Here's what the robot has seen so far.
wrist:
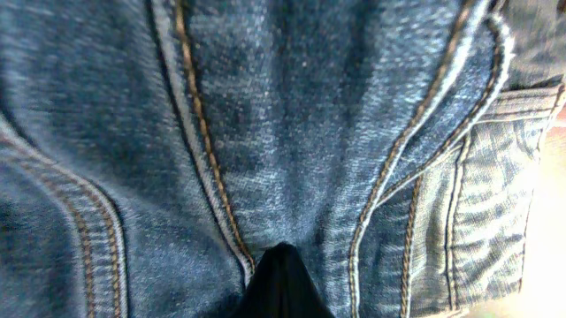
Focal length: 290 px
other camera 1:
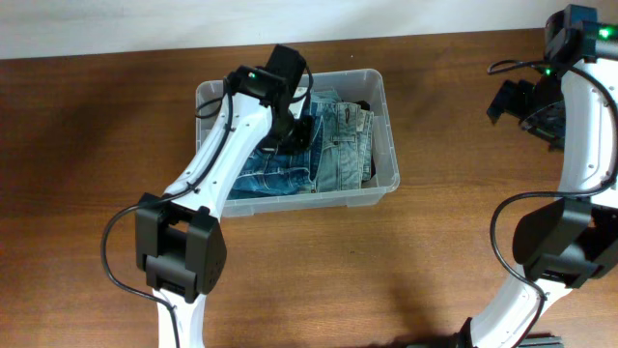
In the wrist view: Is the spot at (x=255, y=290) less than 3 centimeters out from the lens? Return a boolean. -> False
